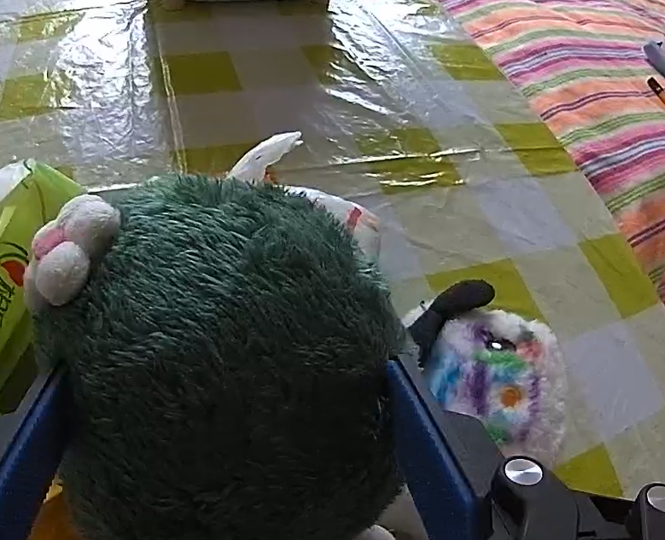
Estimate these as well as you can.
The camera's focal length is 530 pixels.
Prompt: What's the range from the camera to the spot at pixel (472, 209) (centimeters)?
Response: 30.2cm

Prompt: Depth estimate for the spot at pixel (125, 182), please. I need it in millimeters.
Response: 268mm

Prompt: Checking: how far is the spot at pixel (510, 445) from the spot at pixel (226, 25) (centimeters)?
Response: 37.4cm

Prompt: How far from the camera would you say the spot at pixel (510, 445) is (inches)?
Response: 6.5in

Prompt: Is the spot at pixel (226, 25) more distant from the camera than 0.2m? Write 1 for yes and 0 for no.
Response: 1

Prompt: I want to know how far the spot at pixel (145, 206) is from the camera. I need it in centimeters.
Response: 11.3cm

